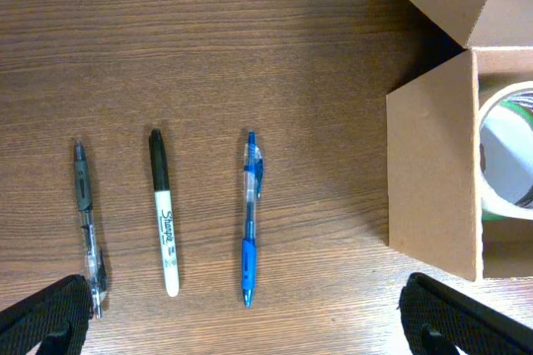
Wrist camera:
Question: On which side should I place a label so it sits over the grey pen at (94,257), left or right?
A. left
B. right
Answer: A

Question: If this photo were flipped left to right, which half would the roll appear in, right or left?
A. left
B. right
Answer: A

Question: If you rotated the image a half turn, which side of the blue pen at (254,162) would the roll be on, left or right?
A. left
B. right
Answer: A

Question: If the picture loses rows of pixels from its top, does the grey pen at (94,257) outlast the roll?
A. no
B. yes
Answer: B

